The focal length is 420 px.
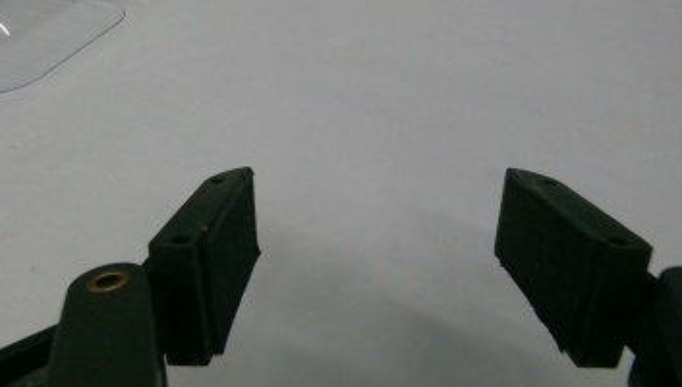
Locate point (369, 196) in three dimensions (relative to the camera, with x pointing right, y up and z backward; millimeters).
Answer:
(10, -1, -151)

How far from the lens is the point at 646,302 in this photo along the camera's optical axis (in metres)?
0.067

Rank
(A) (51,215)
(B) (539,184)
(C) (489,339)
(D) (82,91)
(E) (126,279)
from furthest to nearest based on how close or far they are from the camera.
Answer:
(D) (82,91) → (A) (51,215) → (C) (489,339) → (B) (539,184) → (E) (126,279)

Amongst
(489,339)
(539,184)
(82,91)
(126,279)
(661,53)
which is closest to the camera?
(126,279)

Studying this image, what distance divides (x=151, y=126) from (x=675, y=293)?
0.173m

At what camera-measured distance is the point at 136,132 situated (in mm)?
169

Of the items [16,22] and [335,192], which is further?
[16,22]

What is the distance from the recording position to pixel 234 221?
83 millimetres

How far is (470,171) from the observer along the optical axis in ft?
0.524

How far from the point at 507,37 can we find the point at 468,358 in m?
0.175

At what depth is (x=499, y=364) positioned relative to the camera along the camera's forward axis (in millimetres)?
115

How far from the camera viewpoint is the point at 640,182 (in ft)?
0.521

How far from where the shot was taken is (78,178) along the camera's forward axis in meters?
0.153

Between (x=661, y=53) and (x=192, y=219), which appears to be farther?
(x=661, y=53)

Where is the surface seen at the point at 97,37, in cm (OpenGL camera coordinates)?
(-12.6, 8.0, -21.3)

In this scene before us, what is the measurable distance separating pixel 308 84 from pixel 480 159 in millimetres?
84

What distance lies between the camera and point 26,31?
8.47 inches

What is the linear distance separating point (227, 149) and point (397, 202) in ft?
0.227

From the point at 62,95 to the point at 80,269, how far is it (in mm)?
95

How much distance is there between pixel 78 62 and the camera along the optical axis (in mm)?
199

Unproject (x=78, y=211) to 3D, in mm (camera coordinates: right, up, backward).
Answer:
(-90, -6, -144)

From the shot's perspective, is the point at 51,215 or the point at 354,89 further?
the point at 354,89

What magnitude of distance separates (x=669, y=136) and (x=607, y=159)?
0.036 m
